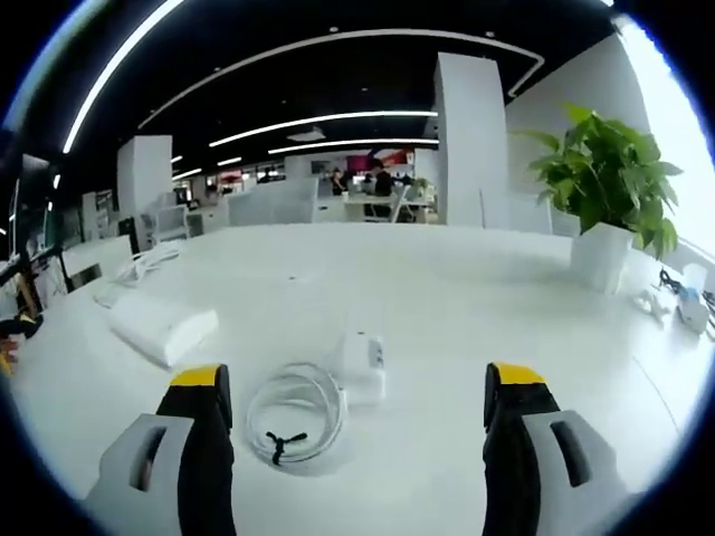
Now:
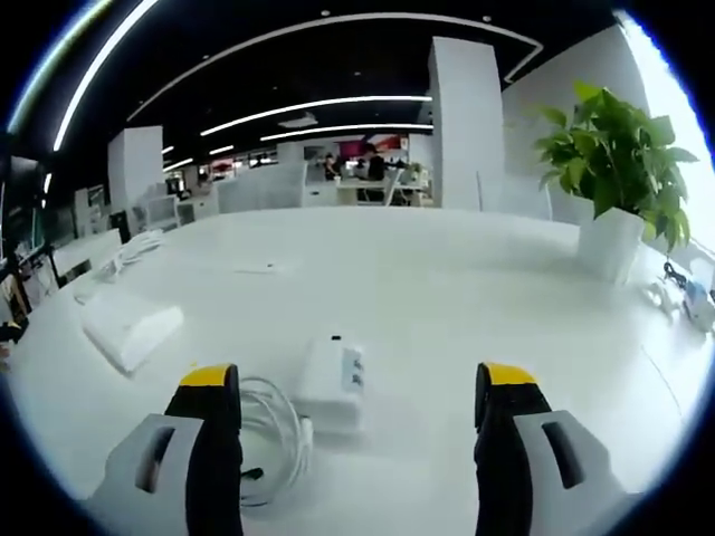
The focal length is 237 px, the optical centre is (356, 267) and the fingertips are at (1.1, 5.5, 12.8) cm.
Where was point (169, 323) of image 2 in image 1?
[208, 324]
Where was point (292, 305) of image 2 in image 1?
[317, 309]
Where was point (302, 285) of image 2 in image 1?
[324, 293]
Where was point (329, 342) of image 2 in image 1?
[356, 335]
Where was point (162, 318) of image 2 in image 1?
[202, 320]
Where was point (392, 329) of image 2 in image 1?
[404, 330]
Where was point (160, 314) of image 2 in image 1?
[198, 316]
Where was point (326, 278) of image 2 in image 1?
[345, 288]
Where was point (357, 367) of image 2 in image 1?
[379, 353]
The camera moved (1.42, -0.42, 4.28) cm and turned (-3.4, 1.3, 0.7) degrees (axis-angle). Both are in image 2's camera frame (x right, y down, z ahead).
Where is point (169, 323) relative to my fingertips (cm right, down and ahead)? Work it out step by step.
Match in image 1: (208, 324)
Lens distortion: too large to triangulate
Depth ~ 17.7 cm
Right of the camera ~ -18.8 cm
Down from the camera ~ 5.6 cm
Offset = (right, down, depth) - fingertips = (-18.8, 5.6, 17.7) - (1.1, 5.5, 12.8) = (-19.9, 0.1, 4.9) cm
Between the fingers? no
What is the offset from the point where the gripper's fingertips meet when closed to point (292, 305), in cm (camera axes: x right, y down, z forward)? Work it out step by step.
Match in image 1: (317, 309)
Lens distortion: too large to triangulate
Depth ~ 24.1 cm
Right of the camera ~ -6.8 cm
Down from the camera ~ 4.0 cm
Offset = (right, down, depth) - fingertips = (-6.8, 4.0, 24.1) - (1.1, 5.5, 12.8) = (-7.9, -1.5, 11.3) cm
Between the fingers? no
